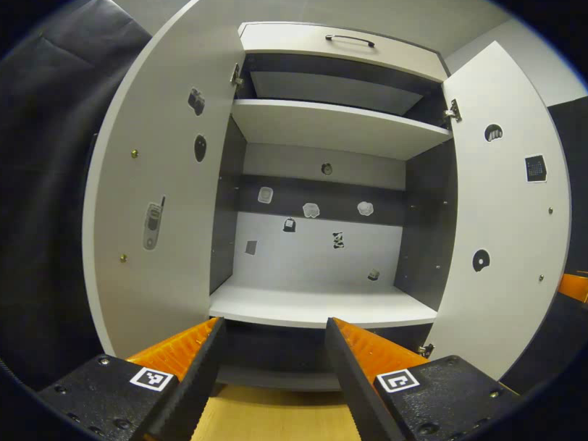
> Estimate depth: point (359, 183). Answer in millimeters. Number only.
623
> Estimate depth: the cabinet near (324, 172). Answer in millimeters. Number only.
623
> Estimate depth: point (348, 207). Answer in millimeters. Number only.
624
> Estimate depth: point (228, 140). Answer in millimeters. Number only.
435
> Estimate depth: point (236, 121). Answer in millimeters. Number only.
469
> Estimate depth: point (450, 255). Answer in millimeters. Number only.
375
